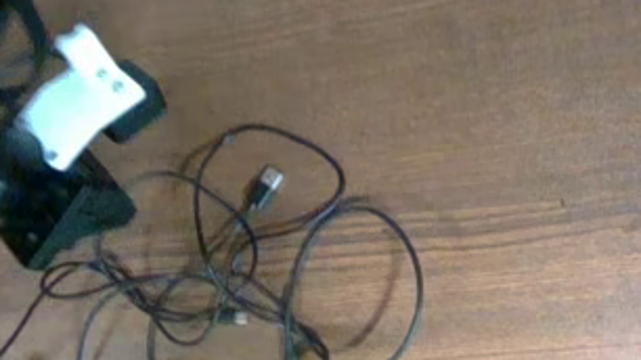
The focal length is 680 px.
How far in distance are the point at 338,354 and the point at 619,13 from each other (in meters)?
0.31

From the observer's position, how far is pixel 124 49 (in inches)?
21.61

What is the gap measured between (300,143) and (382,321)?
141 millimetres

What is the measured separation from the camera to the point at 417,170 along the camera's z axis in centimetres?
48.7

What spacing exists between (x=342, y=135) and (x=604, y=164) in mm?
182

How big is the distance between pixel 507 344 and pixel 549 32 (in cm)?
21.7

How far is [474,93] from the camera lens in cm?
48.0

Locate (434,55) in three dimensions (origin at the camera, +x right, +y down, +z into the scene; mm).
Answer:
(83, -91, 488)

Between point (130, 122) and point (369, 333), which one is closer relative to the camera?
point (130, 122)

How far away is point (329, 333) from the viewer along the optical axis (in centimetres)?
49.6

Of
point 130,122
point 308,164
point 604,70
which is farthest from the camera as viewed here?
point 308,164

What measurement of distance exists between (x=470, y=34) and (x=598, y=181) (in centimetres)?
13.4

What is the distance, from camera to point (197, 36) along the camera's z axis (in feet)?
1.75

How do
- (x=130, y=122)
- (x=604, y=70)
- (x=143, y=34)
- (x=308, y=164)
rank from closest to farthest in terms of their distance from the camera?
(x=130, y=122) → (x=604, y=70) → (x=308, y=164) → (x=143, y=34)

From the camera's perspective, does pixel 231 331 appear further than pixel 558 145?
Yes

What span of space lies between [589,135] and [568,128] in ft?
0.05

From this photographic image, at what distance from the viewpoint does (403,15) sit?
0.49m

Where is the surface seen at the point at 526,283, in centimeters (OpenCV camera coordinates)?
(14.0, 6.9, 46.5)

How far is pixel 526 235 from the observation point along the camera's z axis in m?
0.47

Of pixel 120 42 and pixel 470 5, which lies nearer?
pixel 470 5

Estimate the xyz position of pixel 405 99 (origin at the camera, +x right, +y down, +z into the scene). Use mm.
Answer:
(62, -59, 491)

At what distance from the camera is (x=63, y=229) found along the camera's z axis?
40.0 centimetres

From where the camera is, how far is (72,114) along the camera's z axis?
0.40 metres
